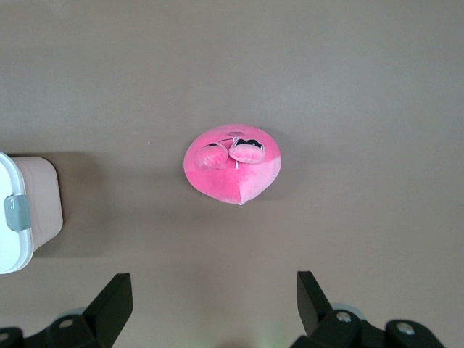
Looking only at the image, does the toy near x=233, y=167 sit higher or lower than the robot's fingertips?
The toy near x=233, y=167 is higher in the image.
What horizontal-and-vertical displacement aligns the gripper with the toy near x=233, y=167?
0.6 inches right and 1.4 inches up, roughly.
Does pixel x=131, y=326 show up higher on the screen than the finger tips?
No.
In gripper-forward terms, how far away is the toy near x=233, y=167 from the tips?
Around 12.3 inches forward.
